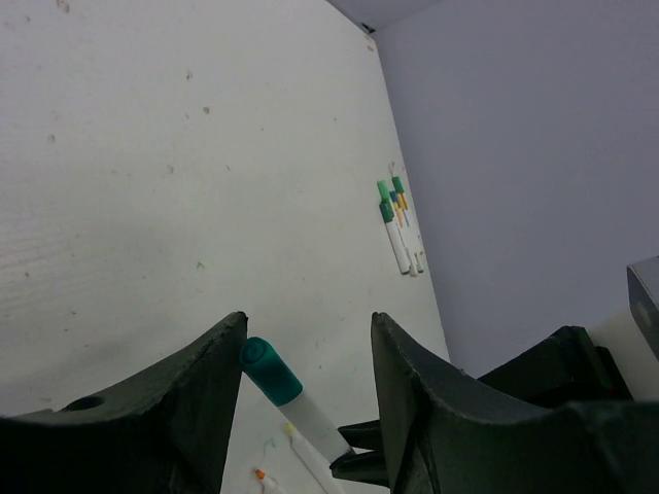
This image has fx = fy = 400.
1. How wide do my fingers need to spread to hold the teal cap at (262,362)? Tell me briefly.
The teal cap at (262,362): about 1.2 centimetres.
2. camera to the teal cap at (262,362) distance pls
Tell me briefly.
Roughly 13.6 centimetres from the viewpoint.
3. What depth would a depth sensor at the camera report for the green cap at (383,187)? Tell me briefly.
63.3 centimetres or so.
